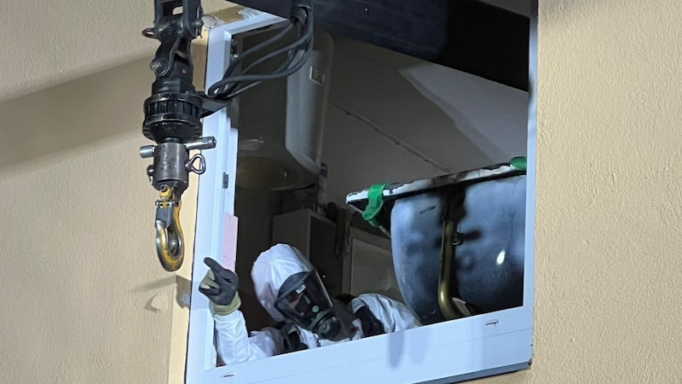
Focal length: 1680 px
Q: For this image, determine the depth of the gray glove. (Unit: m)
A: about 4.88 m
Q: closer to camera: the point at (383, 218) or the point at (667, 37)?
A: the point at (667, 37)
Q: Of the black respirator mask and the point at (355, 82), which sits deeper in the scene?
A: the point at (355, 82)
Q: Find the depth of the curved metal pipe at (444, 277). (Unit: m)
A: about 4.73 m
Q: From where this photo was taken, how far away is the point at (593, 98), in m?
A: about 4.37 m
